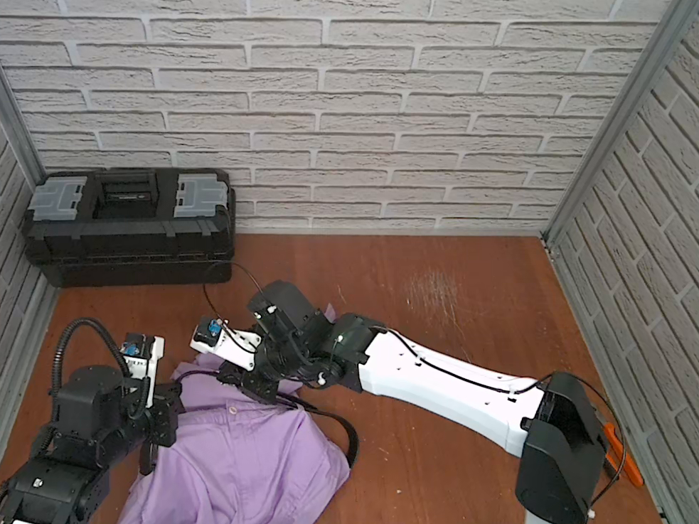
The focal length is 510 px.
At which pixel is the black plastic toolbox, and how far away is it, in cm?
(83, 227), 99.5 cm
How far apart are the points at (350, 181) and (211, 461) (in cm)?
68.7
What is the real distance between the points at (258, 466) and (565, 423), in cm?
42.9
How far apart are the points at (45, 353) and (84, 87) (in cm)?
52.8
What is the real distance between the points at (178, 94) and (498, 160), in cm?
69.0
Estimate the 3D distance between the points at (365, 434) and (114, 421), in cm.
48.4
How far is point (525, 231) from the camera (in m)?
1.27
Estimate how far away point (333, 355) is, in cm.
57.7
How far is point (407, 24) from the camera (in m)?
0.89
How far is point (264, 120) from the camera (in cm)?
104.8
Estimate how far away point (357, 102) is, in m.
1.01
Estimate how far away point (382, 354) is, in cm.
56.6
